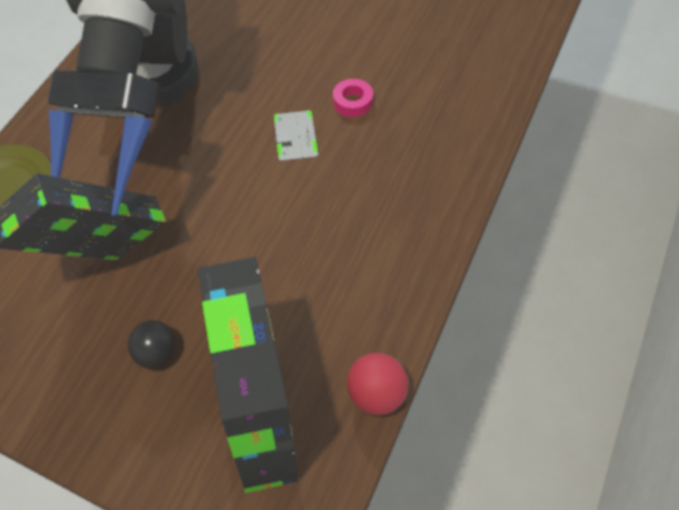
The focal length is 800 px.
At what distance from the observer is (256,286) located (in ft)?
2.52

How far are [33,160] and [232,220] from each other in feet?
1.01

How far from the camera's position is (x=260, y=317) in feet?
2.46

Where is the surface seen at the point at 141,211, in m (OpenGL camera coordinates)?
(-0.229, 0.050, -0.915)

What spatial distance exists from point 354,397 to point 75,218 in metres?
0.36

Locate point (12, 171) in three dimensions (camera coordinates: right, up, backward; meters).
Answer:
(-0.463, 0.118, -1.103)

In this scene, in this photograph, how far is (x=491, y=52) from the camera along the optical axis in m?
1.23

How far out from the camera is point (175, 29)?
109.4cm

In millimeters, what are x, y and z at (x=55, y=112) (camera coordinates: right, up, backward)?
(-332, 166, -909)

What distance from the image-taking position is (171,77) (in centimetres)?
115.7

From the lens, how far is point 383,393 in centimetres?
87.0

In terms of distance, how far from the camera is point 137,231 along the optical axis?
3.068 ft

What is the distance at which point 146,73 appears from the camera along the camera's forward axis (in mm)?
1147

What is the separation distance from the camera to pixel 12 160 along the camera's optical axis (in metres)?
1.11
